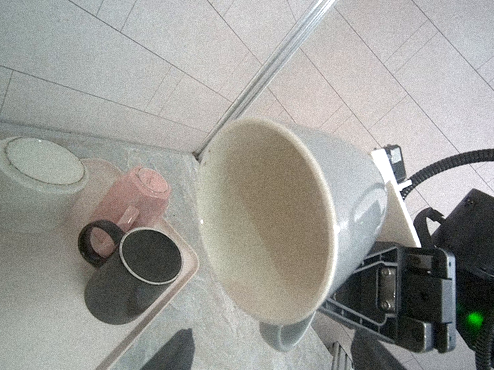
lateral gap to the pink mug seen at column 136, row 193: Left: 18.8 centimeters.
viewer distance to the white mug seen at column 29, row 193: 24.0 centimeters.
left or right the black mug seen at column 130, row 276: Left.
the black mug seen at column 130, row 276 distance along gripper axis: 12.5 centimeters.
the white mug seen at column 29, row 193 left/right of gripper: Left.
